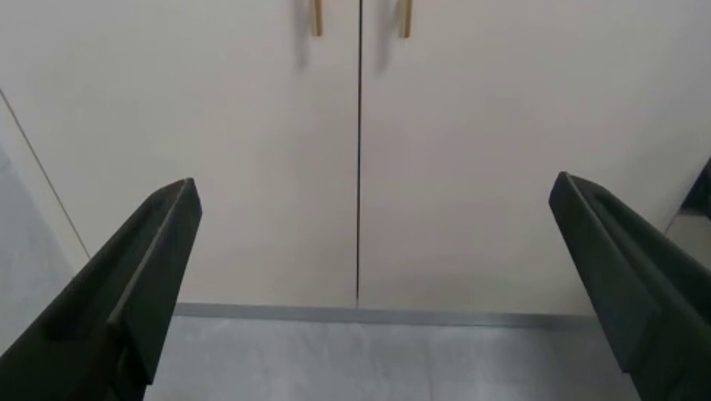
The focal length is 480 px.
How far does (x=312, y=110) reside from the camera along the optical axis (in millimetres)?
501

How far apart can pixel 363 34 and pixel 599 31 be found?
216 millimetres

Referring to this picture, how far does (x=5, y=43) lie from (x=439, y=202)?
499 millimetres

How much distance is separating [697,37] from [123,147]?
0.600 metres

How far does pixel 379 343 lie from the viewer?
792mm

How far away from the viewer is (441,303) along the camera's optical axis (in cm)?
70.5

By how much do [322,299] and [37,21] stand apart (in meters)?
0.491

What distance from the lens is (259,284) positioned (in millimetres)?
688

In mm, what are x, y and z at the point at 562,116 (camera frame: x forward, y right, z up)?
(495, 214, 87)

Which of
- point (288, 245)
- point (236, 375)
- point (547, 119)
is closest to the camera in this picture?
point (547, 119)

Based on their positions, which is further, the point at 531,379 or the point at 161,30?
the point at 531,379

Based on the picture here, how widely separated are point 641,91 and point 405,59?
0.238m

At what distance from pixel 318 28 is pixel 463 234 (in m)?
0.321

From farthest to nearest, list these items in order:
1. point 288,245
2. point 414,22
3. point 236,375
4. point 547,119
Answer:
point 236,375 → point 288,245 → point 547,119 → point 414,22

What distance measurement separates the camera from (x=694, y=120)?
49.2cm

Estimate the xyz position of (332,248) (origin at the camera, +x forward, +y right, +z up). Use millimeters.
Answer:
(635, -32, -65)

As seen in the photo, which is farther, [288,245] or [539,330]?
[539,330]

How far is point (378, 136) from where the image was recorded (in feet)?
1.701

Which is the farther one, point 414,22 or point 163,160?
point 163,160

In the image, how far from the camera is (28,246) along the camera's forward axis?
59.5 cm

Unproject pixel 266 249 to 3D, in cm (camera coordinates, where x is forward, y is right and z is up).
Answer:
(64.0, -12.3, -6.8)

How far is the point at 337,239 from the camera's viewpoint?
624mm

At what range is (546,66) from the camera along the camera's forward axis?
0.461 metres
